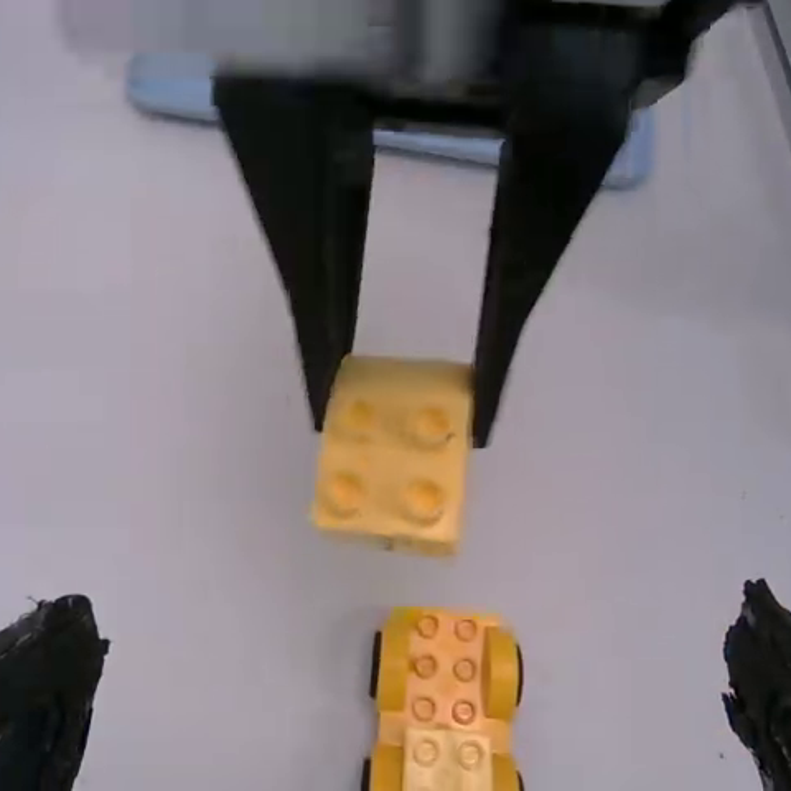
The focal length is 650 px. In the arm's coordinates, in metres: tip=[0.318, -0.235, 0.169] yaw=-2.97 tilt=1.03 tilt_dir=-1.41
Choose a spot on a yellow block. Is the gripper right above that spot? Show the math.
Yellow block: pixel (396, 437)
Going straight down, the gripper lands at: (408, 741)
Error right in the picture ≈ -0.003 m
Error up in the picture ≈ 0.047 m
Picture right, in the arm's axes = (cos(yaw), sin(yaw)) = (cos(-2.97), sin(-2.97)) = (-0.985, -0.171)
Picture up, in the arm's axes = (-sin(yaw), cos(yaw)) = (0.171, -0.985)
Move = error right * picture right + error up * picture up = -0.003 * (-0.985, -0.171) + 0.047 * (0.171, -0.985) = (0.011, -0.046) m
Goal = tip + move = (0.318, -0.235) + (0.011, -0.046) = (0.329, -0.281) m
Length of the move = sqrt(0.011^2 + (-0.046)^2) = 0.047 m
Lined up (within 0.02 m)? 0.047 >= 0.02, so no
